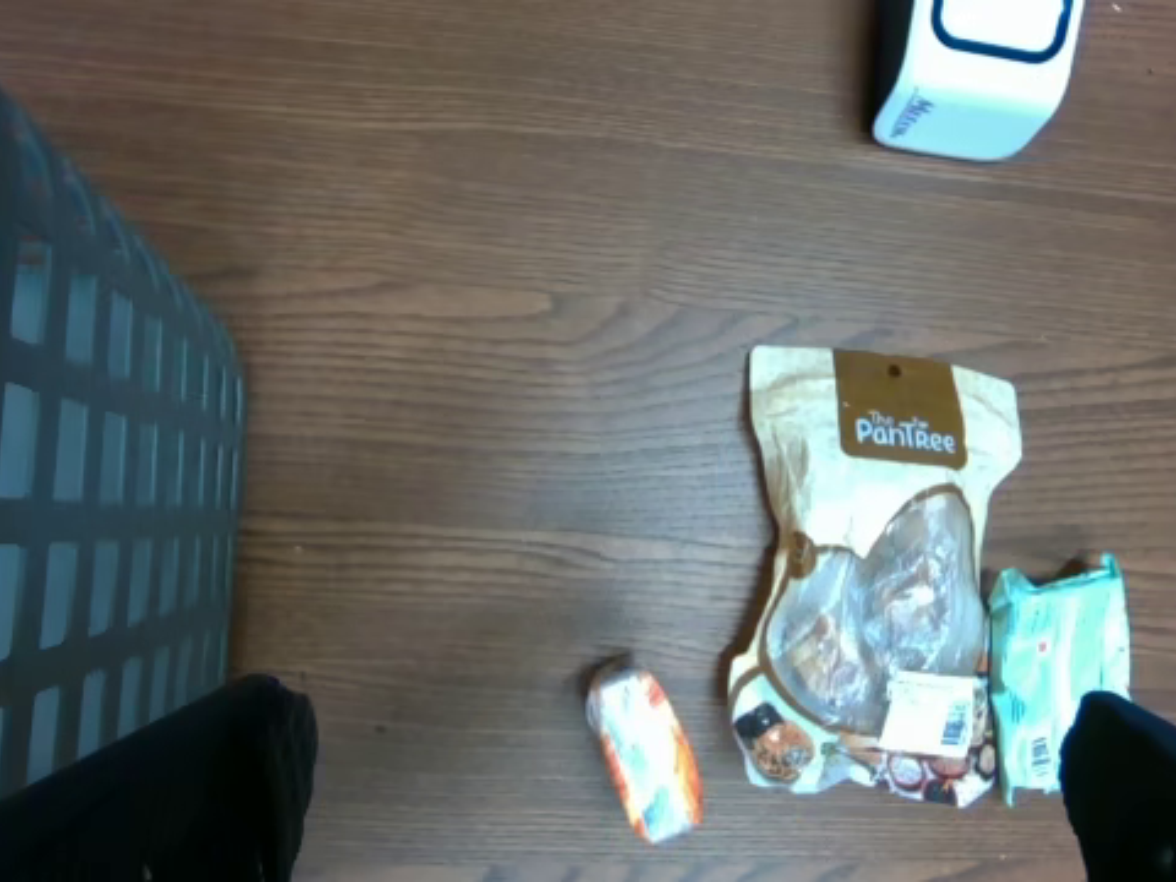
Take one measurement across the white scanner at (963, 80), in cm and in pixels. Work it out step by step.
Real span ≈ 9.9 cm
Endpoints: (873, 80), (1069, 80)
Span in pixels = 1069 - 873 = 196 px
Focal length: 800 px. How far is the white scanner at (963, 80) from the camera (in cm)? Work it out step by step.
Depth = focal length × real span / span in pixels = 800 × 9.9 / 196 = 40.4 cm
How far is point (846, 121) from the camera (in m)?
0.452
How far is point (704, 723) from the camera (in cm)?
40.5
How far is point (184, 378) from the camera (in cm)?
28.0
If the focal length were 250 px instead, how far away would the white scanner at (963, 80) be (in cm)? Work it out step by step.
Depth = focal length × real span / span in pixels = 250 × 9.9 / 196 = 12.6 cm
